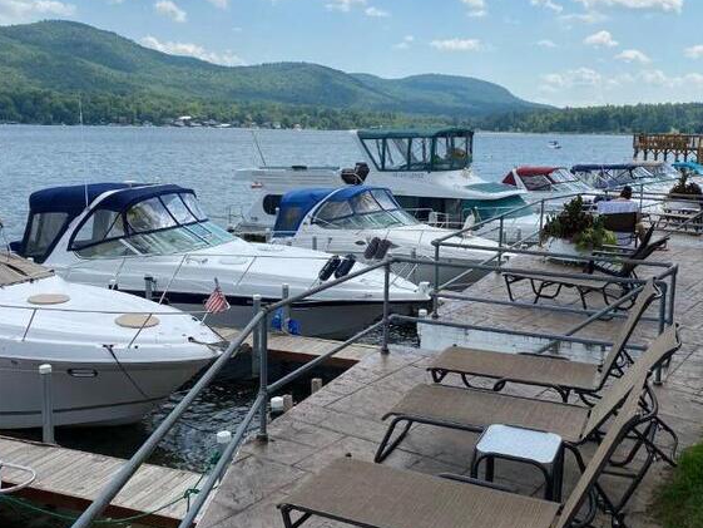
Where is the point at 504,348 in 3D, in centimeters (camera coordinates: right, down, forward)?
(164, 90, 831)

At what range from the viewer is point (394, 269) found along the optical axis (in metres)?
16.1

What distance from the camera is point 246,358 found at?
13119 mm

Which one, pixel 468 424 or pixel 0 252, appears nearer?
pixel 468 424

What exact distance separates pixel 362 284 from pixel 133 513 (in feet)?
21.7

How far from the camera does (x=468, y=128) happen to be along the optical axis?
2316 centimetres

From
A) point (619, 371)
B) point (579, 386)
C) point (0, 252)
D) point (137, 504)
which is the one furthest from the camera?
point (0, 252)

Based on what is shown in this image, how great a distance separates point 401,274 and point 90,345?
7563 mm

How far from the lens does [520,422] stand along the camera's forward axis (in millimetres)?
4362

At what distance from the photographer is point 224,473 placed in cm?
493

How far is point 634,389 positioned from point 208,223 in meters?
12.1

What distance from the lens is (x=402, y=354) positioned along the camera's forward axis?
23.1 feet

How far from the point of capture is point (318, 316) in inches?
532

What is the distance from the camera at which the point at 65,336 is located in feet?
32.5

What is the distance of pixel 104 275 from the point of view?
44.7ft

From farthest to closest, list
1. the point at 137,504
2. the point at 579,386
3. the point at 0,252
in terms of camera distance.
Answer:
the point at 0,252 > the point at 137,504 > the point at 579,386

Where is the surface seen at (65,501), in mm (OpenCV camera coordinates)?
(-2663, 2211, 7595)

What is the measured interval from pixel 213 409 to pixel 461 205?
1144cm

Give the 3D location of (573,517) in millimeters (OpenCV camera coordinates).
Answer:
(834, 950, 2917)

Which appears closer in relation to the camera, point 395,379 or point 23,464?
point 395,379

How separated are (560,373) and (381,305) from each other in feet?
26.1

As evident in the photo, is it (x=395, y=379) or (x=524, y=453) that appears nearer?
(x=524, y=453)

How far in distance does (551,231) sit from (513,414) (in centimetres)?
635
